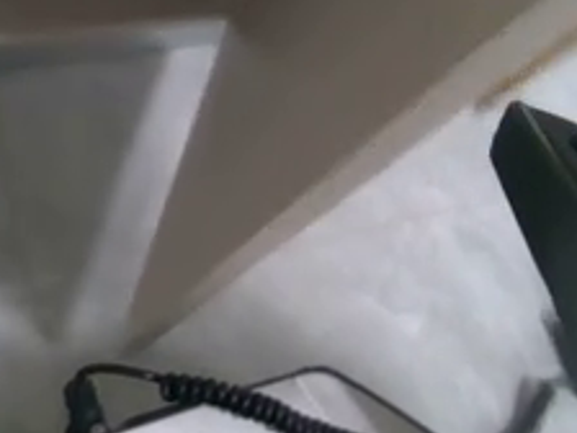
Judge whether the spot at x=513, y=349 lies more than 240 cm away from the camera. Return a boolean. false
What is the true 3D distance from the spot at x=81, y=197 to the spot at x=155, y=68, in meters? 0.193 m
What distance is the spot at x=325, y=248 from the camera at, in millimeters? 1010 mm
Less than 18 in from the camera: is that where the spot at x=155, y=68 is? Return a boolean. false
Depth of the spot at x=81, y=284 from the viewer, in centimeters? 85.9 cm
